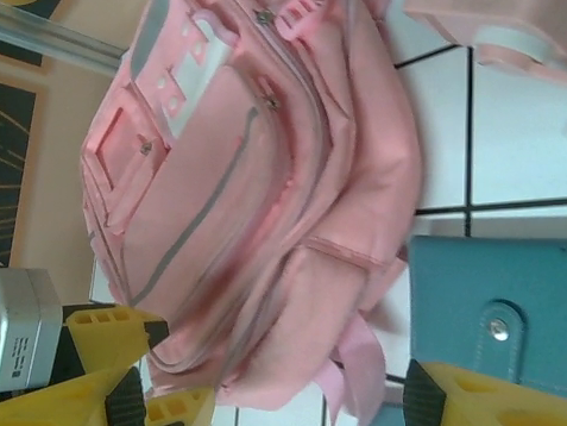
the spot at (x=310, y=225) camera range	27.3 cm
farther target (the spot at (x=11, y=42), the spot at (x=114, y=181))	the spot at (x=11, y=42)
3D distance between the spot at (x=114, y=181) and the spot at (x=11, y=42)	37.7 cm
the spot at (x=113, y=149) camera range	52.7 cm
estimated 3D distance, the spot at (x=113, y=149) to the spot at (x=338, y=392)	37.4 cm
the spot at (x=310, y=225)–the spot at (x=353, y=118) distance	7.4 cm
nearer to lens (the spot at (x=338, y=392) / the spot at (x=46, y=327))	the spot at (x=46, y=327)
